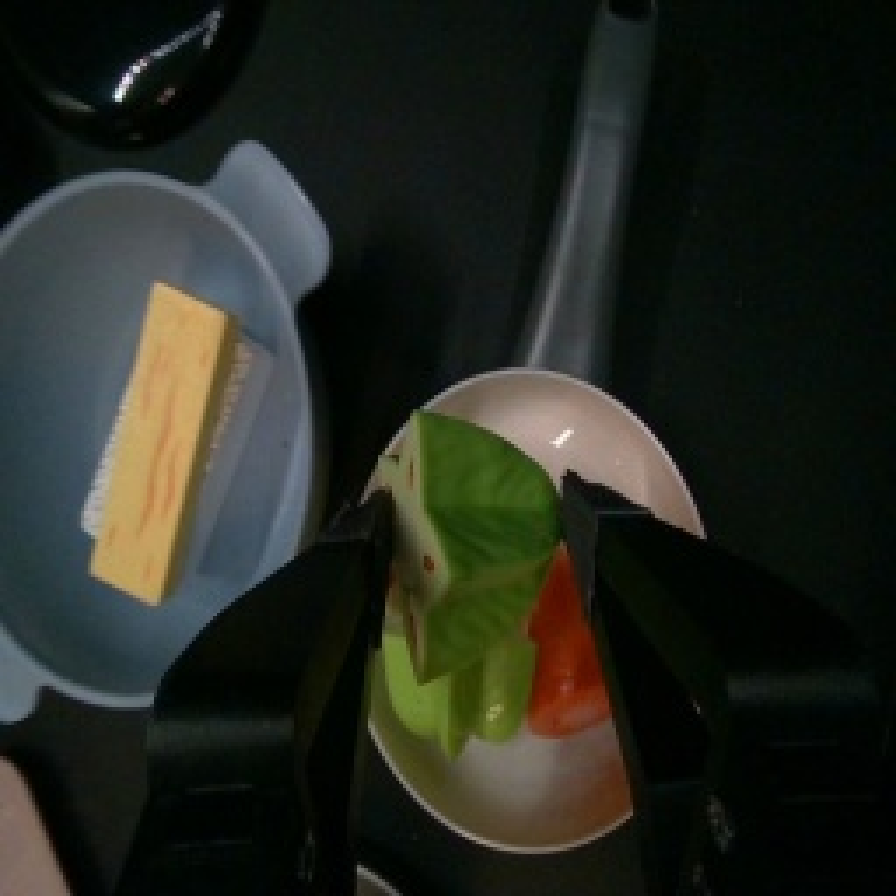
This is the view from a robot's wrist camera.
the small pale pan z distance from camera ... 0.174m.
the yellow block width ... 0.027m.
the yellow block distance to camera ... 0.163m.
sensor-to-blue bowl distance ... 0.183m.
